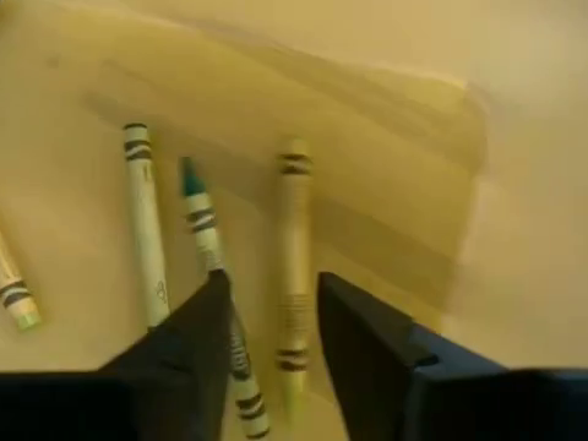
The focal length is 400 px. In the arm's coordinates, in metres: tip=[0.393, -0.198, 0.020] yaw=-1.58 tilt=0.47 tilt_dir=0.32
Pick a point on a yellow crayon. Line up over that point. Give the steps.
Yellow crayon: pixel (293, 245)
Going straight down, the gripper lands at: (286, 281)
Error right in the picture ≈ 0.002 m
Error up in the picture ≈ 0.012 m
Picture right, in the arm's axes = (cos(yaw), sin(yaw)) = (cos(-1.58), sin(-1.58)) = (-0.009, -1.000)
Picture up, in the arm's axes = (-sin(yaw), cos(yaw)) = (1.000, -0.009)
Move = error right * picture right + error up * picture up = 0.002 * (-0.009, -1.000) + 0.012 * (1.000, -0.009) = (0.012, -0.002) m
Goal = tip + move = (0.393, -0.198) + (0.012, -0.002) = (0.405, -0.200) m
Distance to move = sqrt(0.012^2 + (-0.002)^2) = 0.012 m
Lined up before moving (within 0.02 m)? 0.012 < 0.02, so yes
